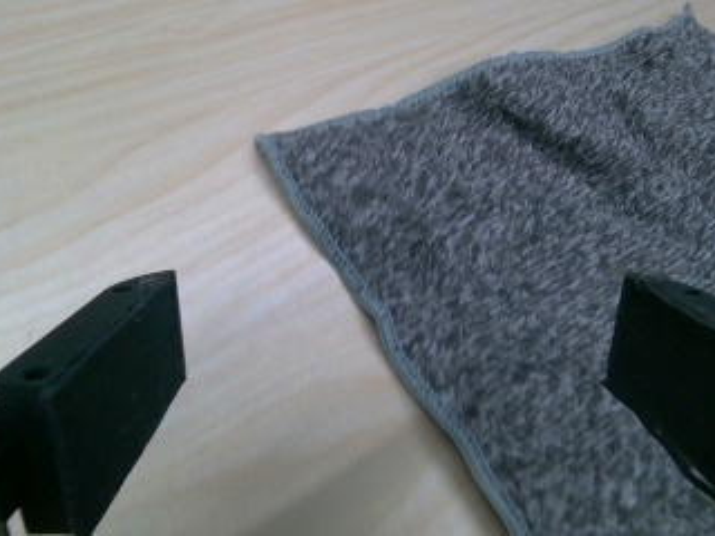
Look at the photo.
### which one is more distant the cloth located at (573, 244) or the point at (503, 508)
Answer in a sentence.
Of the cloth located at (573, 244) and the point at (503, 508), the one farther from the camera is the cloth located at (573, 244).

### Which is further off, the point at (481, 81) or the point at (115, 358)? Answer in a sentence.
Of the point at (481, 81) and the point at (115, 358), the one with the larger depth is the point at (481, 81).

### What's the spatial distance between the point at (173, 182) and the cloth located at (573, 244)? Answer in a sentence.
Measured in 3D, the distance from the point at (173, 182) to the cloth located at (573, 244) is 0.144 m.

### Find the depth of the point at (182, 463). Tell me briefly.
The depth of the point at (182, 463) is 0.123 m.

